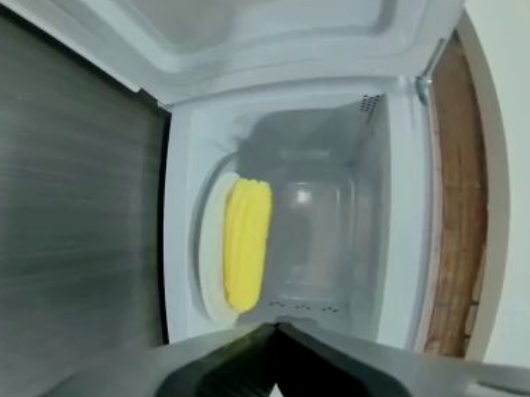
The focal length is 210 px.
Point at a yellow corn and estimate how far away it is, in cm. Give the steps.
Pixel: (247, 213)
Opposite edges: (235, 310), (252, 181)
Apparent size = √((252 − 235)² + (310 − 181)²) = 130 px
True size ≈ 14.7 cm
Distance = focal length × true size ÷ apparent size = 210 × 14.7 ÷ 130 = 23.7 cm
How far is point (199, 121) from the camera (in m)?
0.187
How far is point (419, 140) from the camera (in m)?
0.143
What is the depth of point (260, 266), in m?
0.243
